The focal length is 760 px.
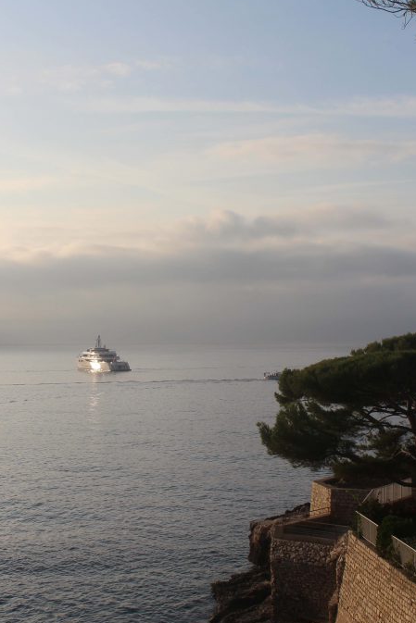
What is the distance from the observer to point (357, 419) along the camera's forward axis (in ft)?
97.4

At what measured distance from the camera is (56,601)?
104 ft

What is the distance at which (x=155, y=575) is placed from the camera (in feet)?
116

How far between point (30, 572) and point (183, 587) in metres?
7.71

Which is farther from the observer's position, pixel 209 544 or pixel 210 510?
pixel 210 510

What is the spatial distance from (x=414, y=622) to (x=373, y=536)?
5032mm

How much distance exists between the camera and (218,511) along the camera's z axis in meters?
48.4

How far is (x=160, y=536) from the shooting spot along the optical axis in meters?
42.5

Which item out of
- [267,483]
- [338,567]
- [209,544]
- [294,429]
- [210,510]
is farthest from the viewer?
[267,483]

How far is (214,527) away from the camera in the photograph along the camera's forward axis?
146 ft

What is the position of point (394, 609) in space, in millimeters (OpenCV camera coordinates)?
(5143, 8243, 20933)

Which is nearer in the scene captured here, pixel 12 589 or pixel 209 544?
pixel 12 589

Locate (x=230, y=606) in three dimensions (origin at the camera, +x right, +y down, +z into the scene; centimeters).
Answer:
(90, 1180, 2986)

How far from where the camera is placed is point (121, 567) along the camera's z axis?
36387 mm

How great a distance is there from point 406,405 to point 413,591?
10251 millimetres

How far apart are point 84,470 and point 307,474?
18812mm

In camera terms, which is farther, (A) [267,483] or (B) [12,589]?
(A) [267,483]

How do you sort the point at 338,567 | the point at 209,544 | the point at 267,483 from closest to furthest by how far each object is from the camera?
1. the point at 338,567
2. the point at 209,544
3. the point at 267,483

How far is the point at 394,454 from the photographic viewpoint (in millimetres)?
29819

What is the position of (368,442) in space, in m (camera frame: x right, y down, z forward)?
(6.45, 5.29, 30.99)

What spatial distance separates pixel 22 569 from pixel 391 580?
20769 mm

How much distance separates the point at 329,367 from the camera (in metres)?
28.9

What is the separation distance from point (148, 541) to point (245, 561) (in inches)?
264
